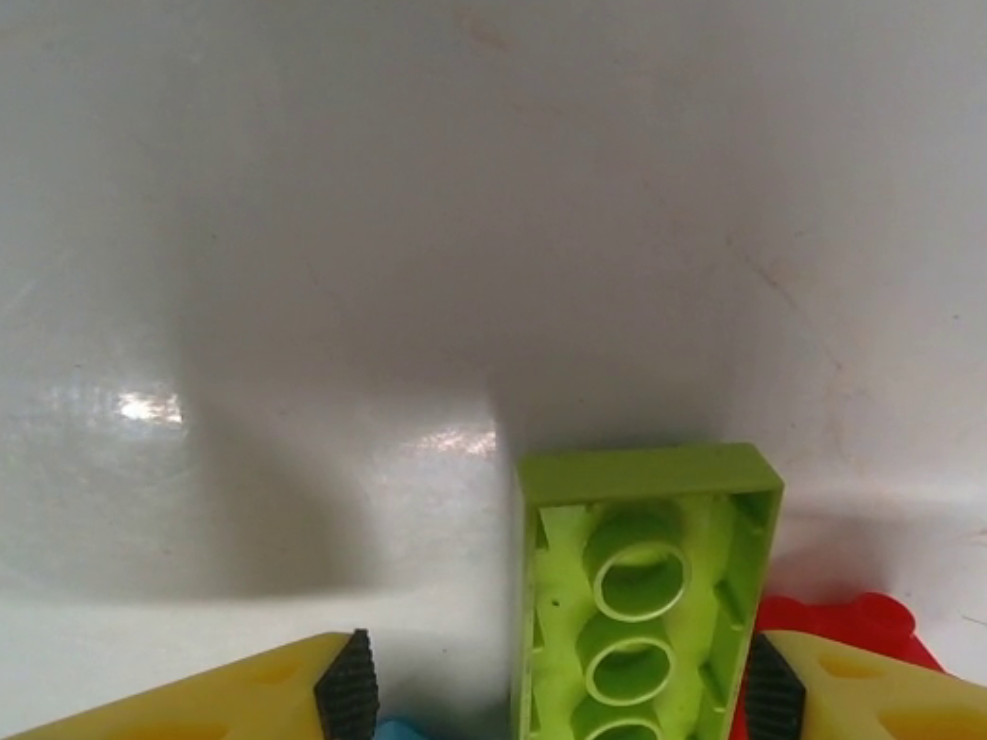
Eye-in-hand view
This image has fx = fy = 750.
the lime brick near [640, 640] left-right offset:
11 mm to the right.
